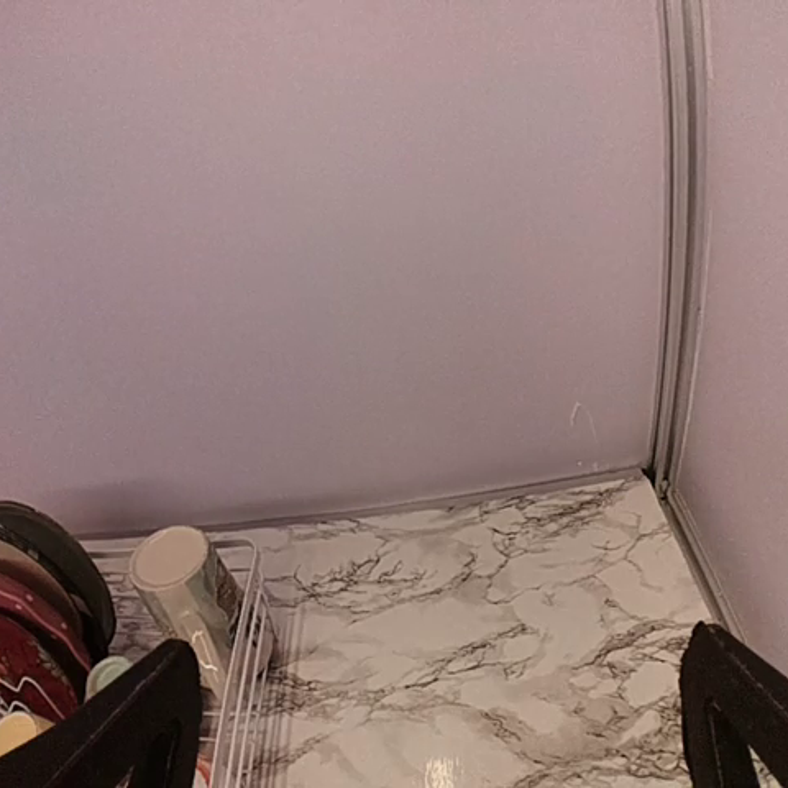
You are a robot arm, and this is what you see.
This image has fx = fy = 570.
Input: How far ahead of the fingertips is the mug located at (x=191, y=595), measured along the gripper's pointing direction? Use a full sentence.
Output: The gripper's remaining advance to be level with the mug located at (x=191, y=595) is 224 mm.
Input: Q: lateral offset of the mug located at (x=191, y=595) from the end effector's fingertips. Use a full sentence.
Output: The left/right displacement of the mug located at (x=191, y=595) relative to the tool tip is 187 mm to the left.
